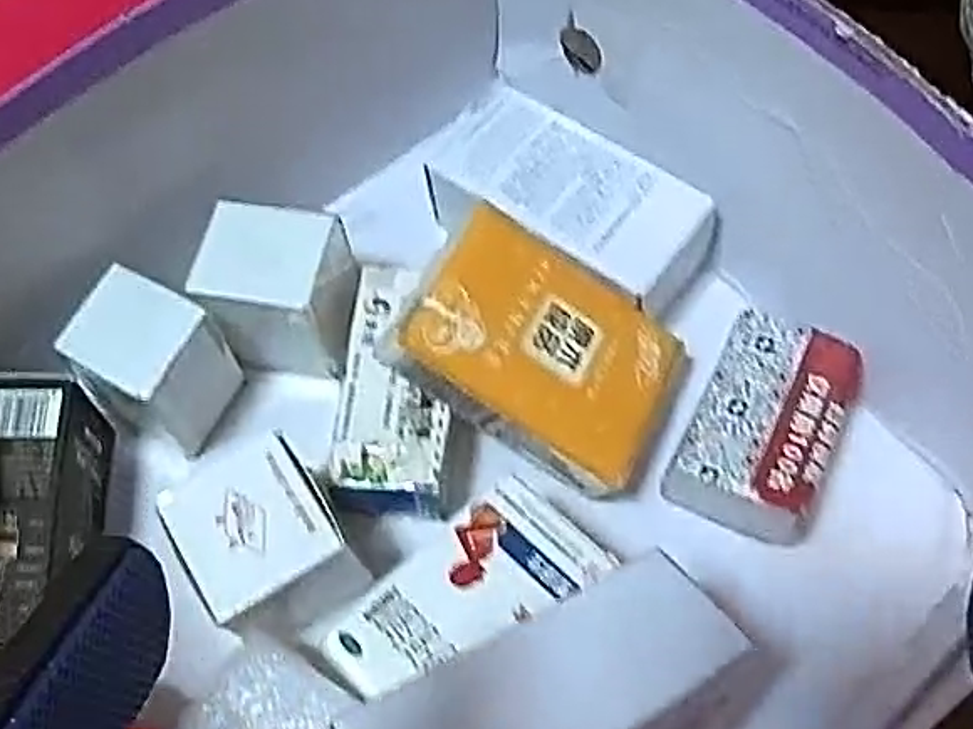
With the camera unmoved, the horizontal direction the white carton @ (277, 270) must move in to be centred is right.
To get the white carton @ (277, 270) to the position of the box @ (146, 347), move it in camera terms 3.6 centimetres left, 2.2 centimetres down and 1.2 centimetres back.
